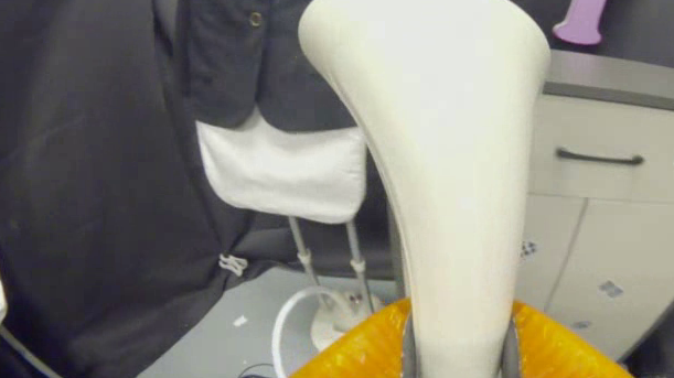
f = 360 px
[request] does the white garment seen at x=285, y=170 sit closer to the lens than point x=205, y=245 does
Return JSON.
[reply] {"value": true}
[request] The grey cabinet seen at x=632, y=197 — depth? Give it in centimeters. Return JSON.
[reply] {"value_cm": 32.4}
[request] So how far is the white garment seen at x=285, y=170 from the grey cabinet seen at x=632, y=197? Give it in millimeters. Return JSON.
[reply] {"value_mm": 483}
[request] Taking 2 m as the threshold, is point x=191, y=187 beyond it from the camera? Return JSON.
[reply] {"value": false}
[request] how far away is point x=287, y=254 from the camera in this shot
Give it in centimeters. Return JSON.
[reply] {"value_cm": 143.3}
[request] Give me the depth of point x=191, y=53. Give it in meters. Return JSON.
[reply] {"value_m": 0.533}
